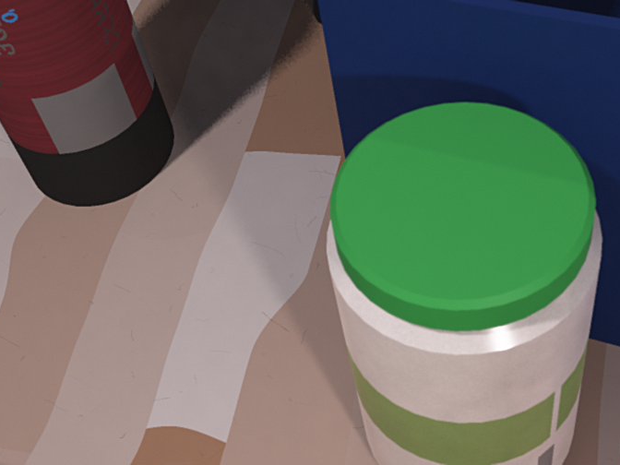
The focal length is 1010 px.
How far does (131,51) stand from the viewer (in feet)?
1.50

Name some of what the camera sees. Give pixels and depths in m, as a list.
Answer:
- jar [465,285]: 0.271 m

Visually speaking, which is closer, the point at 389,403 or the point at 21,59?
the point at 389,403

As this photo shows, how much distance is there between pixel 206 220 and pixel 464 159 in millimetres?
211

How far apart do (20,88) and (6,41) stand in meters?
0.03

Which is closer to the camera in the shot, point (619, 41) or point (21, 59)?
point (619, 41)

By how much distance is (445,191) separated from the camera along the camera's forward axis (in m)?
0.29

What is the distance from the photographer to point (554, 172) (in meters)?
0.29

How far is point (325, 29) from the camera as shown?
0.33 metres

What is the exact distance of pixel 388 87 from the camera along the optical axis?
1.128 feet

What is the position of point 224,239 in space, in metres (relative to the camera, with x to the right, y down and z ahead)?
(-0.040, 0.003, 0.477)

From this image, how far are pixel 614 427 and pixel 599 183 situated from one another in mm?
110

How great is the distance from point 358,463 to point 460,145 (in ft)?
0.51

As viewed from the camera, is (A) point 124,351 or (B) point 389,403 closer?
(B) point 389,403

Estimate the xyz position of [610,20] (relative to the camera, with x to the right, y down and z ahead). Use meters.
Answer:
(0.086, -0.061, 0.288)

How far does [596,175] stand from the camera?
338 mm

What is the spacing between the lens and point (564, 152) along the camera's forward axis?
29.3cm

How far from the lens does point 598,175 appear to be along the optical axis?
0.34 metres
